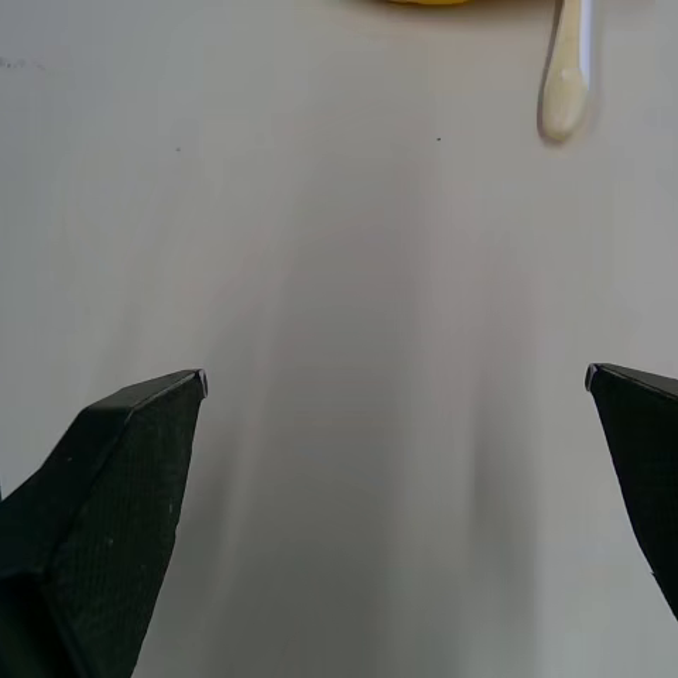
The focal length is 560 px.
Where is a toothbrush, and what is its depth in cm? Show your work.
Pixel: (567, 86)
Edges: (549, 68), (589, 72)
Size in the image = sqrt((589 - 549)^2 + (72 - 68)^2) = 40 px
Real size: about 1.6 cm
Depth = focal length * real size / size in the image = 560 * 1.6 / 40 = 22.4 cm
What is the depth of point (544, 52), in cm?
23.7
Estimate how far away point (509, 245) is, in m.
0.208
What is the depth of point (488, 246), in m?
0.209
